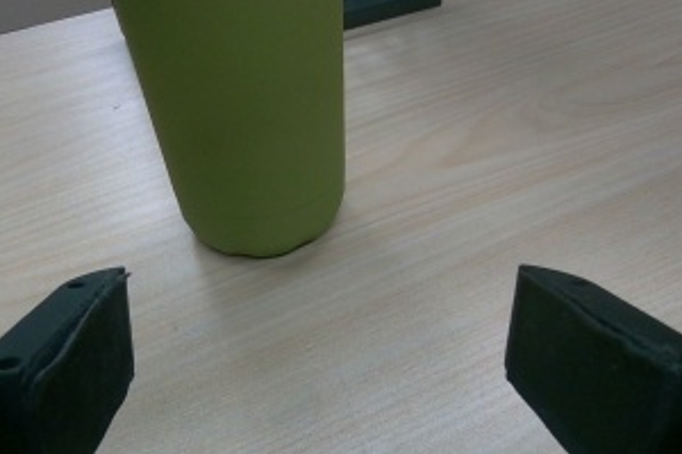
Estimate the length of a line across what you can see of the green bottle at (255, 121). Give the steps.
Actual size ~ 6.7 cm
Opposite edges: (153, 121), (344, 121)
Size in pixels = 344 - 153 = 191 px
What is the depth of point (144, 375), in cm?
16.5
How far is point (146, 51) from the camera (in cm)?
14.9
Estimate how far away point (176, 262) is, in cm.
20.3
